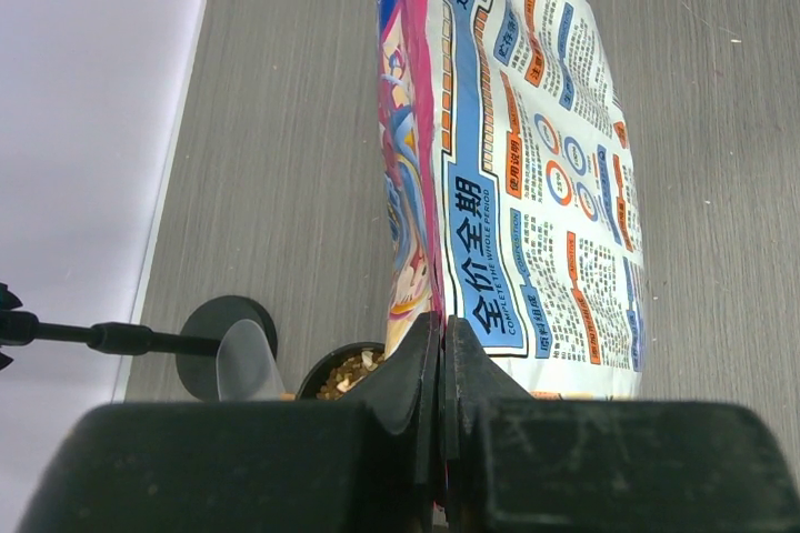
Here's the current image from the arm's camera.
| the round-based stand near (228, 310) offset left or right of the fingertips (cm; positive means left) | 22.0 |
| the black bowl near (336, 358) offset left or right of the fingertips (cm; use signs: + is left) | 9.2 |
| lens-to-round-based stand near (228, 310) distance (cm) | 48.5 |
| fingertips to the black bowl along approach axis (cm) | 12.2 |
